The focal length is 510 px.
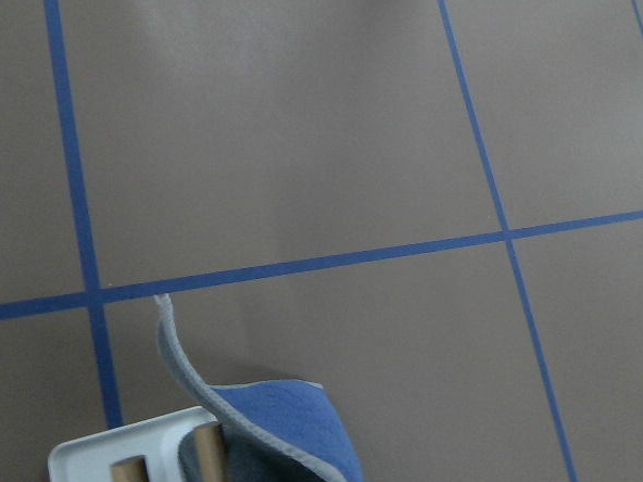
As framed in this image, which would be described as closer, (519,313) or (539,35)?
(519,313)

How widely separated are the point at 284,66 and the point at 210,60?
6.8 centimetres

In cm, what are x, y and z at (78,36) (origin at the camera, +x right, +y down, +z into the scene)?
(-18.4, -15.5, 38.0)

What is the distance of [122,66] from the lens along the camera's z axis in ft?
1.28

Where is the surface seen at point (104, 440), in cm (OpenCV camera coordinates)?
(-14.1, 13.0, 32.5)

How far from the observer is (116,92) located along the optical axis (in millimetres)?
384

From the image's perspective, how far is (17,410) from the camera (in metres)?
0.31

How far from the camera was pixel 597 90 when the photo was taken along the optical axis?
672 millimetres

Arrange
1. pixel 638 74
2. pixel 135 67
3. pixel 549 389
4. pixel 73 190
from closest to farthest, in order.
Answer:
1. pixel 73 190
2. pixel 135 67
3. pixel 549 389
4. pixel 638 74

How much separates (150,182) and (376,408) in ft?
0.84

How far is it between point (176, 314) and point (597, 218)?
0.51 m

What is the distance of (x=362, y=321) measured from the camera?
0.43 m

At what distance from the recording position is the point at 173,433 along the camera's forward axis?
1.130 ft

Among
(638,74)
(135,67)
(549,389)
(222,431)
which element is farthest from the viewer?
(638,74)

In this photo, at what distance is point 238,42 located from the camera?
0.44 m

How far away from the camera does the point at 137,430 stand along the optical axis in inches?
13.18

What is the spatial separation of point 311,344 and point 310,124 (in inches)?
7.69

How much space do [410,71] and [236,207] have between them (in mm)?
250

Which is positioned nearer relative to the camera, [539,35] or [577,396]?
[577,396]

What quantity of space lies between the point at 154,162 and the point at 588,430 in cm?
49.7

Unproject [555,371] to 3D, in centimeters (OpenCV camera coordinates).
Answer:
(24.1, 13.5, 52.2)

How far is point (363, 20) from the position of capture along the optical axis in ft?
1.69

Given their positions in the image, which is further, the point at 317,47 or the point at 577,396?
the point at 577,396
